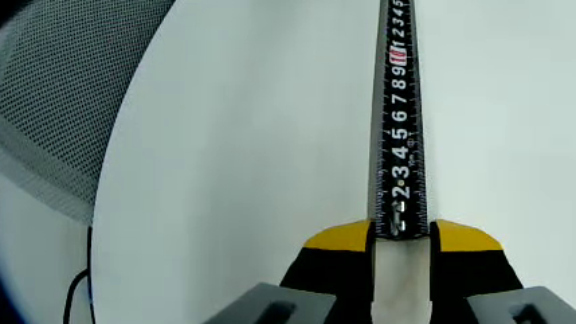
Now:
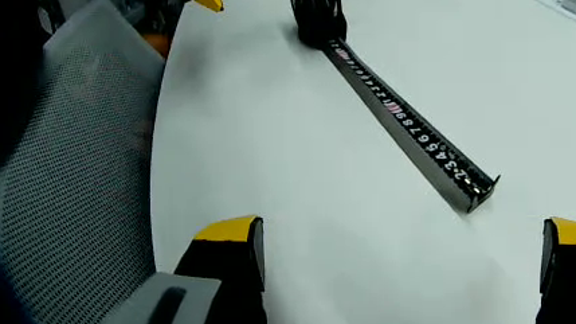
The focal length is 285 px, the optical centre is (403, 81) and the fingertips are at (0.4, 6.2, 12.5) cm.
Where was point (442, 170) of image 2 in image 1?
[384, 151]
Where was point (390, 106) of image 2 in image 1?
[395, 52]
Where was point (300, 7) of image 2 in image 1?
out of view
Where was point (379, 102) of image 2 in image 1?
[386, 39]
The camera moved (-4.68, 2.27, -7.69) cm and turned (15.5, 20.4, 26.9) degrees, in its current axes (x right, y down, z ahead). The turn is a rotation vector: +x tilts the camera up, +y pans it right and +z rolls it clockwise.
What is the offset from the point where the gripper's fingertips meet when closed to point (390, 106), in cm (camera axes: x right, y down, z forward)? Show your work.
Match in image 1: (395, 52)
Lens distortion: small
Corrected for the turn = (395, 52) rotated by (-15.5, -20.4, -26.9) degrees = (296, 161)
Shift in x = 296 - 390 = -94 px
Pixels from centre = 296 - 403 = -107 px
Depth = (focal length × move right - pixels from centre × move ahead) / shift = (285 × (-4.68) - (-107) × (-7.69)) / (-94) = (-1333.8 - 822.83) / (-94) = -2156.63 / (-94) = 22.9 cm
Right of the camera = (x - centre x) × depth / focal length = (390 - 403) × 22.9 / 285 = -1.0 cm
Down from the camera = (y - centre y) × depth / focal length = (106 - 81) × 22.9 / 285 = 2.0 cm
From the fingertips = (right, down, depth) - fingertips = (-1.0, 2.0, 22.9) - (0.4, 6.2, 12.5) = (-1.4, -4.2, 10.4) cm
If I closed now, would that point be between the fingertips? no
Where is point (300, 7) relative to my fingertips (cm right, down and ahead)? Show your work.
Match in image 1: out of view, so can't triangulate
Depth ≈ 30.6 cm
Right of the camera ≈ -12.0 cm
Down from the camera ≈ -8.6 cm
From the fingertips = (right, down, depth) - fingertips = (-12.0, -8.6, 30.6) - (0.4, 6.2, 12.5) = (-12.4, -14.8, 18.1) cm
If I closed now, would that point be between the fingertips? no
